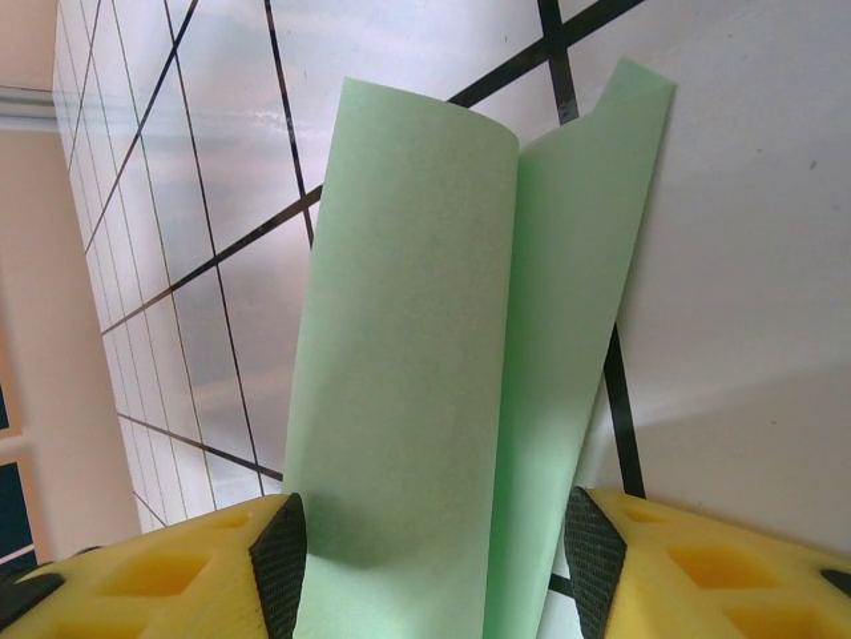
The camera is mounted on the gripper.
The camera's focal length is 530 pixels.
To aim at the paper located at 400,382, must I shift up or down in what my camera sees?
up
